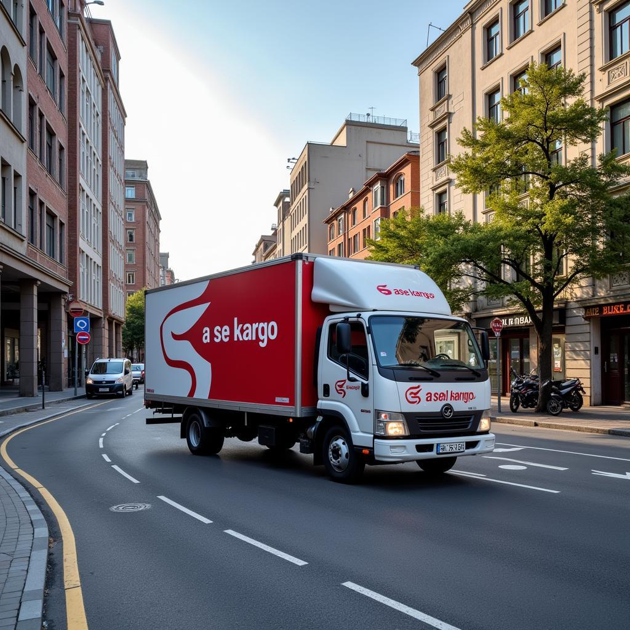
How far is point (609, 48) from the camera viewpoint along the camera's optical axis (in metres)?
23.4

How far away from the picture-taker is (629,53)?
2223 centimetres

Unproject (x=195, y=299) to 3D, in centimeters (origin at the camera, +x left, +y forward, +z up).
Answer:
(227, 1267, 30)

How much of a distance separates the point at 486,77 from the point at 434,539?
29.2 metres

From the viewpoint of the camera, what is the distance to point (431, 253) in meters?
21.9

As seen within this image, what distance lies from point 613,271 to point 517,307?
8.31 metres

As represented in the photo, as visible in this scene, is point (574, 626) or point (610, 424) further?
point (610, 424)

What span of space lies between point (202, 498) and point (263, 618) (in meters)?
4.13

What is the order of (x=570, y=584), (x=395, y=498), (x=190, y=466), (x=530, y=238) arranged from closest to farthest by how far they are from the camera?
(x=570, y=584) → (x=395, y=498) → (x=190, y=466) → (x=530, y=238)

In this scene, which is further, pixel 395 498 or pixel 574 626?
pixel 395 498

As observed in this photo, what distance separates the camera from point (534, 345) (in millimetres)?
27047

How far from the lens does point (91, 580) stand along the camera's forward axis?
17.1 feet

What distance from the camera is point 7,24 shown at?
1049 inches

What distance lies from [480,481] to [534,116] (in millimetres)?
14590

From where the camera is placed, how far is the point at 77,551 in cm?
602

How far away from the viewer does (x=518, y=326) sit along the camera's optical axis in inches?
1104

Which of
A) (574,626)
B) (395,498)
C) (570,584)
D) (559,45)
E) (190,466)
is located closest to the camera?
(574,626)

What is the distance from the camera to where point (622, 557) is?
570 centimetres

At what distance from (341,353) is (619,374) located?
17.3 meters

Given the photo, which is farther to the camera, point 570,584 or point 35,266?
point 35,266

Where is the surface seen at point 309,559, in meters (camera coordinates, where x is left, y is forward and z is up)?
(0.04, 5.66, -2.09)

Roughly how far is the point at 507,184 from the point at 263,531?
17.9 m

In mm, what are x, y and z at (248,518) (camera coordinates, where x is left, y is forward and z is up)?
(722, 7176, -2205)
